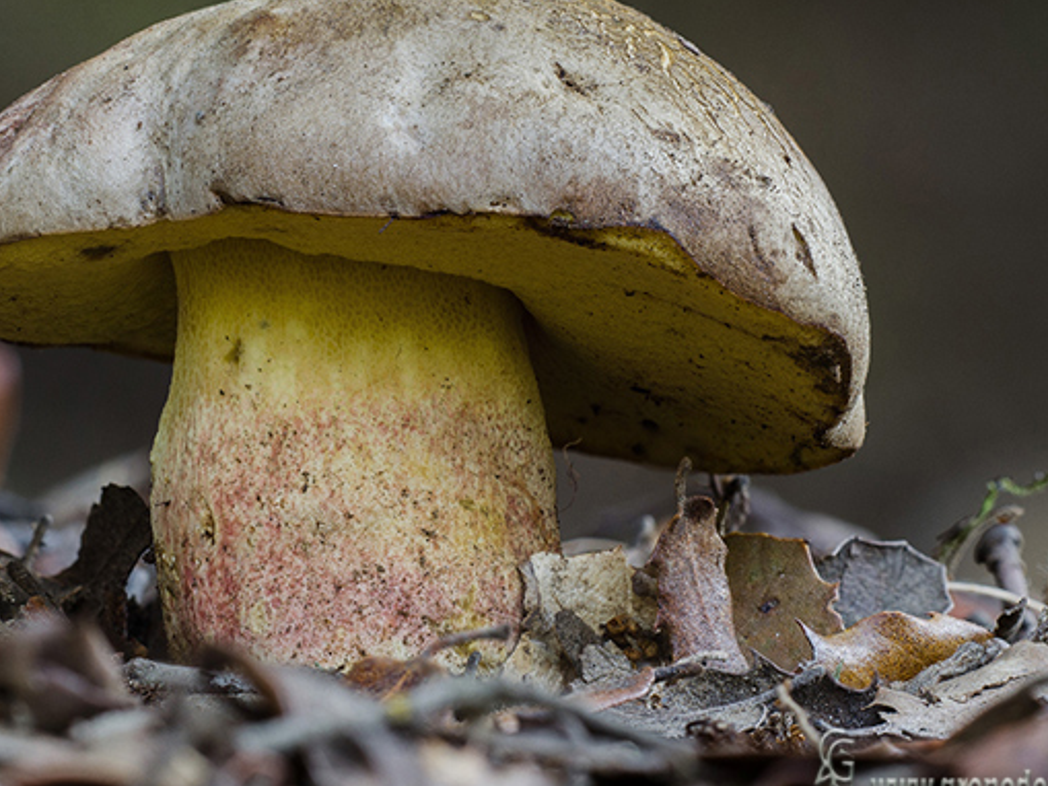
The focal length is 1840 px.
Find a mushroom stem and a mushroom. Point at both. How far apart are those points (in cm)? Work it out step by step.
Mushroom stem: pixel (342, 459), depth ≈ 20.7 cm
Mushroom: pixel (400, 282), depth ≈ 21.1 cm
Offset across the image ≈ 2.1 cm
Depth offset = 21.1 − 20.7 = 0.4 cm
Straight-line distance = √(offset across the image² + depth offset²) = √(2.1² + 0.4²) = 2.1 cm
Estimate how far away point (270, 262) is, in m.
0.21
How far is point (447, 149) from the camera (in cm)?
18.0
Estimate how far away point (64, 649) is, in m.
0.15
